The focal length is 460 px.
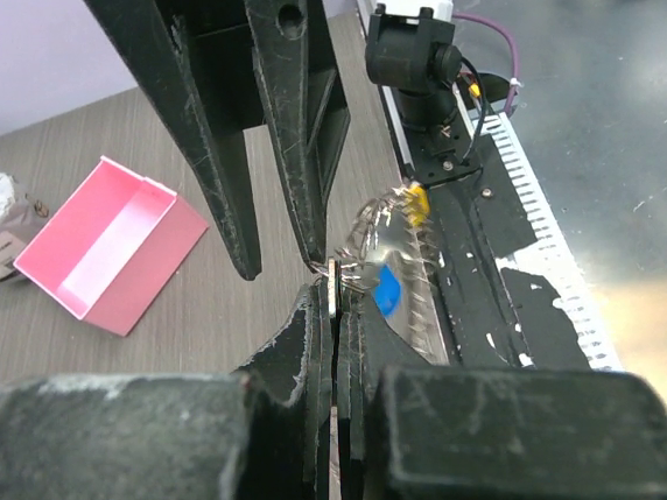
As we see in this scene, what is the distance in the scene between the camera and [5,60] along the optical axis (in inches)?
28.39

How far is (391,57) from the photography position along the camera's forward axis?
0.431m

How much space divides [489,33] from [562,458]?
65.4cm

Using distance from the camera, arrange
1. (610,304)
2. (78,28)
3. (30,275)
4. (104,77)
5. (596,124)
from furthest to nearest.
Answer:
(104,77) > (78,28) > (30,275) > (596,124) > (610,304)

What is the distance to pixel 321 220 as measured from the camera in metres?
0.163

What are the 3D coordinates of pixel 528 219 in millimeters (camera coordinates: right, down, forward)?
(198, -31, 456)

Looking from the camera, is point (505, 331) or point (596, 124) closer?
point (505, 331)

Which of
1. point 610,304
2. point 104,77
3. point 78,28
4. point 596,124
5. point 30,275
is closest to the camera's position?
point 610,304

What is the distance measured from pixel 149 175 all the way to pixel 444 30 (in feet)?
1.465

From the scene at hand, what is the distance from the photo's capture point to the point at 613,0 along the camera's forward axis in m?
0.544

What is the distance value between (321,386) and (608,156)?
48.7cm

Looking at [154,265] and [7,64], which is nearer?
[154,265]

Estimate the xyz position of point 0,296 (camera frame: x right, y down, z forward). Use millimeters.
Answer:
(-455, 64, 636)

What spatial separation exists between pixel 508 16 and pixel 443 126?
0.204 m

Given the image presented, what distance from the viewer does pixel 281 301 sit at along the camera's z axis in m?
0.502

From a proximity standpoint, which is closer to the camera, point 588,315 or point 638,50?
point 588,315

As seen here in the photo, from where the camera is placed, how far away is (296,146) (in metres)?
0.149

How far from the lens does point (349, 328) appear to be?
105mm

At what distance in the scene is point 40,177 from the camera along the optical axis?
0.730m

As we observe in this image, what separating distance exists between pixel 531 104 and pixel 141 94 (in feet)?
1.946

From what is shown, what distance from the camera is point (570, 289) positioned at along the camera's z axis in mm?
414

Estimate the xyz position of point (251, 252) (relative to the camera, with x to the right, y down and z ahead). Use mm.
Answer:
(-30, 1, 167)

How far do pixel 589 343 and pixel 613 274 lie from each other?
7.0 centimetres
